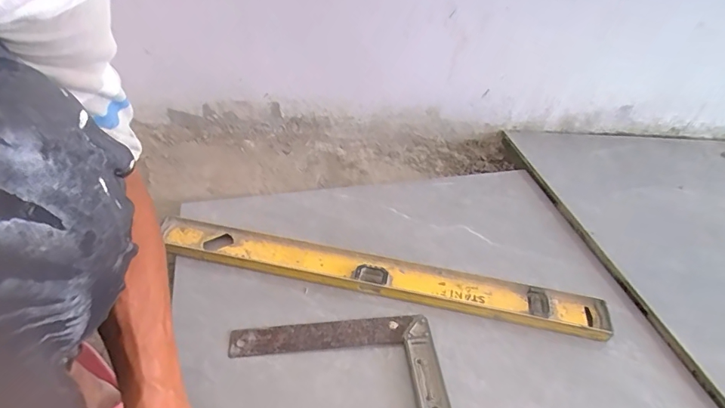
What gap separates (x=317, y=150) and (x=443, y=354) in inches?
17.85

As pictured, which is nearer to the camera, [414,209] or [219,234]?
[219,234]

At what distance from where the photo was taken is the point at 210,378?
1.572 ft

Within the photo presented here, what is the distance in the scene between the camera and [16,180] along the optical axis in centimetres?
15.6

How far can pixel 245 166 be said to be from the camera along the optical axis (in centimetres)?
77.6

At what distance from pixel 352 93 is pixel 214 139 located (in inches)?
10.75

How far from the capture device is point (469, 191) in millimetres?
763

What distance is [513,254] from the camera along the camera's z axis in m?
0.66

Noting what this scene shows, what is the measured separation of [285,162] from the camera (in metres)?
0.79

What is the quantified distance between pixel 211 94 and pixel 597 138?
789 mm

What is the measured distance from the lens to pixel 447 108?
0.89 m

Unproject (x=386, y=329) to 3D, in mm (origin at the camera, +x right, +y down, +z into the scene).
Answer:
(29, 153, 534)

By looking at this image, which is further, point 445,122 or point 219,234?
point 445,122

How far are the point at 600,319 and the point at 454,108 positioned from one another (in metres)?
0.48

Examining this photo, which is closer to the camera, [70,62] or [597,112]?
[70,62]

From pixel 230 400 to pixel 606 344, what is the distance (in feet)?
1.51

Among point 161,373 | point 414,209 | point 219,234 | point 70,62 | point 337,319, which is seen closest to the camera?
point 70,62

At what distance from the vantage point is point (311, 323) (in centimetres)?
53.3

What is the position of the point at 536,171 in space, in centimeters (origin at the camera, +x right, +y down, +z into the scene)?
(32.4, -6.0, 80.9)

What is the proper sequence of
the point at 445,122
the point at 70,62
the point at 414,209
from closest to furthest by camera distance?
the point at 70,62
the point at 414,209
the point at 445,122

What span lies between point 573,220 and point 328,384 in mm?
488

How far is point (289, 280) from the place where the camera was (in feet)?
1.92

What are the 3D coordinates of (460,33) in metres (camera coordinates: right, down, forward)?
(0.163, -0.284, 0.726)
